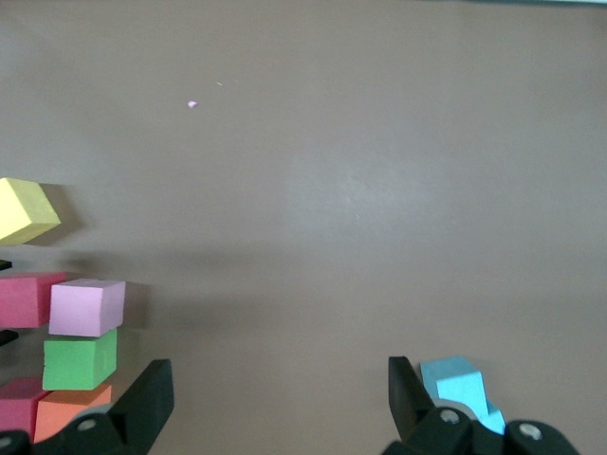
<question>Give me the in-plane correction for aiming the gripper at the green block at (79, 362).</question>
<answer>left by 25.8 cm, then down by 13.1 cm</answer>
<question>How far does the TCP still need to travel forward to reach the level of the yellow block at (28, 215)?</question>
<answer>about 28.2 cm</answer>
<question>Please estimate how far the green block at (79, 362) lies ahead of the gripper tips along its pointing axis.</question>
<answer>about 26.0 cm</answer>
<question>The distance from the gripper fingertips to the pink block at (87, 307) is what?</question>
<answer>about 36.7 cm</answer>
